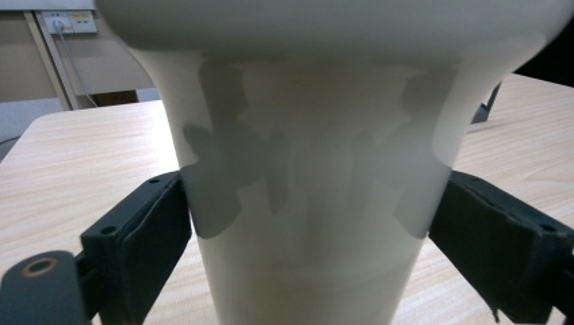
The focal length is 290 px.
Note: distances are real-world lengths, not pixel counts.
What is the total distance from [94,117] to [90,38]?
123.3 centimetres

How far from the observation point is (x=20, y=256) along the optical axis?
19.0 centimetres

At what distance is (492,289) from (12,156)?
0.40 metres

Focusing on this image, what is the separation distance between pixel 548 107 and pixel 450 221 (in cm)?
53.4

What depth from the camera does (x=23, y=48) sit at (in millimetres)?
1242

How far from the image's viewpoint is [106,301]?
0.213 ft

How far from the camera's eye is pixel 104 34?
133.2 cm

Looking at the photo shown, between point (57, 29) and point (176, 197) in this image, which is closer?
point (176, 197)

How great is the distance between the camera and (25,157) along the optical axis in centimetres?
29.5

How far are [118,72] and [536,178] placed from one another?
164.2cm

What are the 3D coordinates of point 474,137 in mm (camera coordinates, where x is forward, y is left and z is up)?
(365, -234, 32)

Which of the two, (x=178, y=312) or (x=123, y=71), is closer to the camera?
(x=178, y=312)

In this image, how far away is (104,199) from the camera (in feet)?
0.80

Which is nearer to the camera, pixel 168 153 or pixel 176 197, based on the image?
pixel 176 197

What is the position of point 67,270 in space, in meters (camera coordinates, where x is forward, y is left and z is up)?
(0.057, 0.043, -0.021)

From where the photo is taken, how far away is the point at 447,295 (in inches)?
6.93

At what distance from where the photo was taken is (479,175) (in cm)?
29.4

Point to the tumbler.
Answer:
[305, 203]
